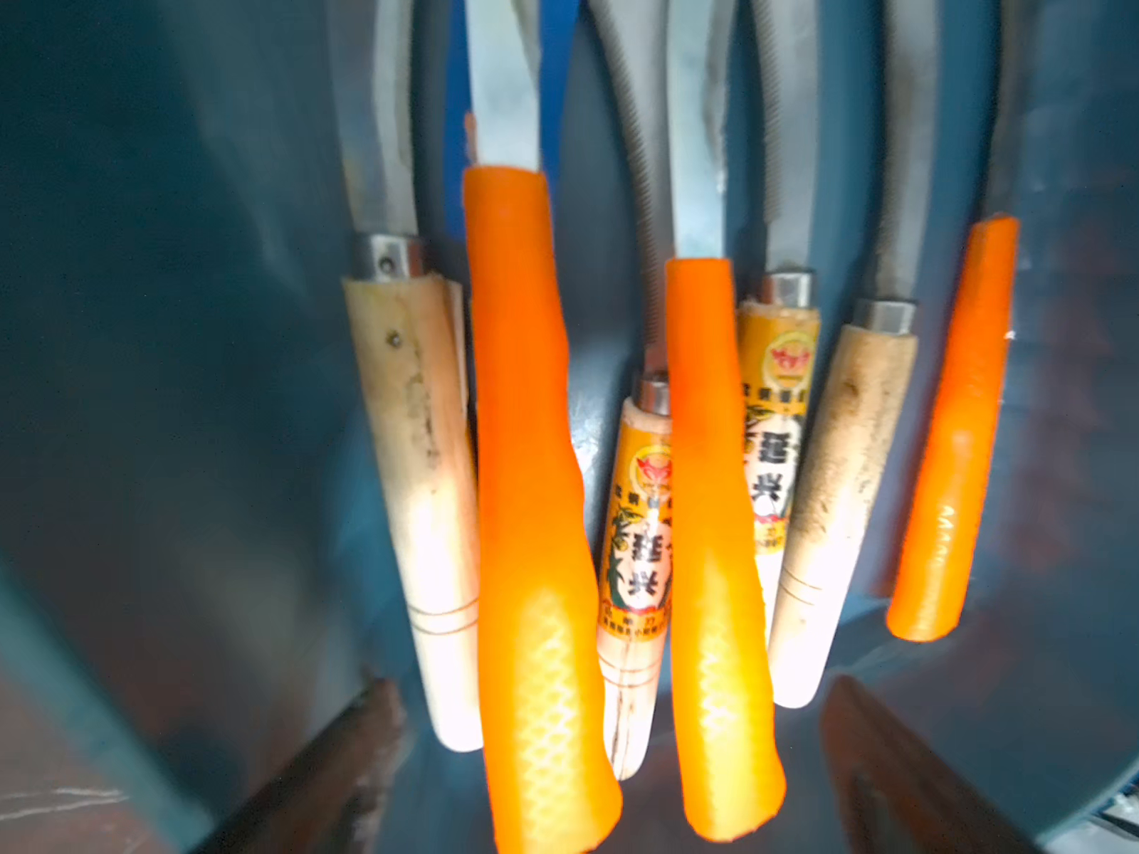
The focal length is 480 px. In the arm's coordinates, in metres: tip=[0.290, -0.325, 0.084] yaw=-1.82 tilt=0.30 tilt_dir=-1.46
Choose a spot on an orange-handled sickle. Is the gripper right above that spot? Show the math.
Orange-handled sickle: at (553, 787)
Going straight down, the gripper lands at: (593, 636)
Gap right in the image ~ -0.012 m
Gap up in the image ~ -0.032 m
Image right, in the arm's axes = (cos(yaw), sin(yaw)) = (cos(-1.82), sin(-1.82)) = (-0.247, -0.969)
Image up, in the arm's axes = (-sin(yaw), cos(yaw)) = (0.969, -0.247)
Move = gap right * image right + gap up * image up = -0.012 * (-0.247, -0.969) + (-0.032) * (0.969, -0.247) = (-0.028, 0.020) m
New position = tip + move = (0.290, -0.325) + (-0.028, 0.020) = (0.262, -0.305) m
Length of the move = sqrt((-0.028)**2 + 0.020**2) = 0.034 m
Lined up (within 0.02 m)? 0.034 >= 0.02, so no
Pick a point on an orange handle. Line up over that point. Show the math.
Orange handle: at (923, 612)
Going straight down, the gripper lands at: (593, 636)
Gap right in the image ~ 0.137 m
Gap up in the image ~ -0.050 m, ignoring height (the point only appears above the landing spot because of the viewpoint)
Image right, in the arm's axes = (cos(yaw), sin(yaw)) = (cos(-1.82), sin(-1.82)) = (-0.247, -0.969)
Image up, in the arm's axes = (-sin(yaw), cos(yaw)) = (0.969, -0.247)
Move = gap right * image right + gap up * image up = 0.137 * (-0.247, -0.969) + (-0.050) * (0.969, -0.247) = (-0.082, -0.120) m
New position = tip + move = (0.290, -0.325) + (-0.082, -0.120) = (0.208, -0.445) m
Length of the move = sqrt((-0.082)**2 + (-0.120)**2) = 0.145 m
Lined up already (within 0.02 m)? 0.145 >= 0.02, so no
